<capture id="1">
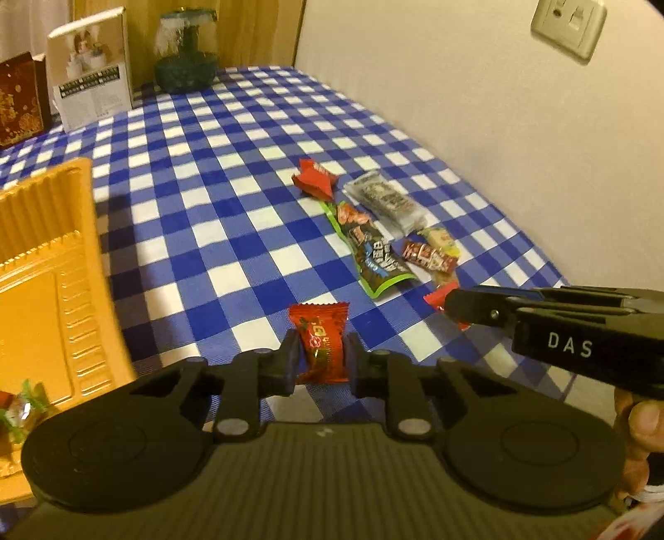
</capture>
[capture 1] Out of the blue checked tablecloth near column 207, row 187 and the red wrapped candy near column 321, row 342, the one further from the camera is the blue checked tablecloth.
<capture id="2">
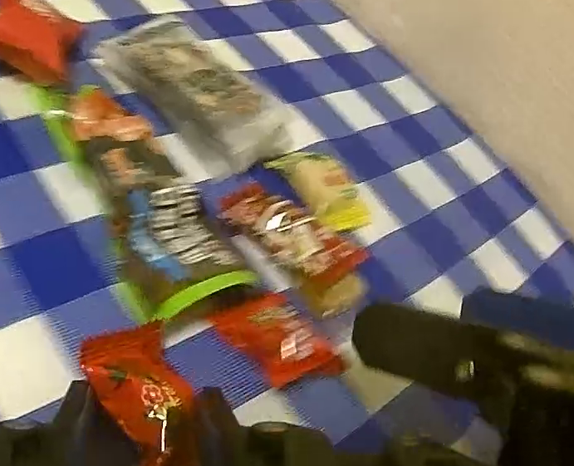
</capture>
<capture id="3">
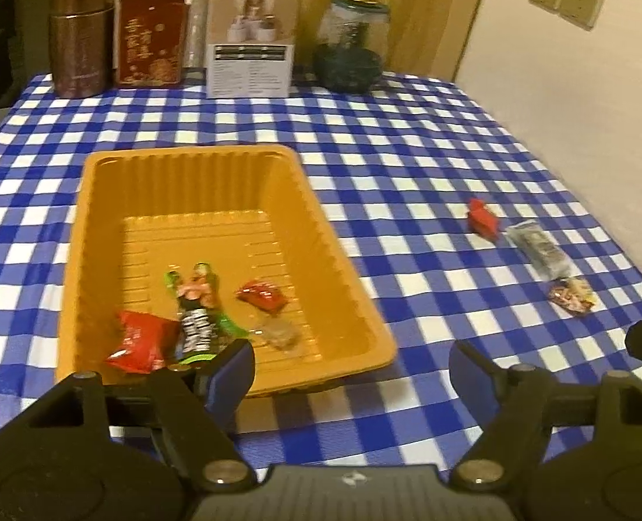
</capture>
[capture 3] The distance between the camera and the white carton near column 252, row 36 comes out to 58.0cm.
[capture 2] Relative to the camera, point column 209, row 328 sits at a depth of 20.3cm.
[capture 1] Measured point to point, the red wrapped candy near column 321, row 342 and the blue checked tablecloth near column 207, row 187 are 23.0cm apart.
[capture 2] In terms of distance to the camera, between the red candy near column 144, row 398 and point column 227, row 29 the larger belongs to point column 227, row 29.
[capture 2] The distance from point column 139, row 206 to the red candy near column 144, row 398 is 7.7cm.
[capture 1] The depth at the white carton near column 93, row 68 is 30.9cm.
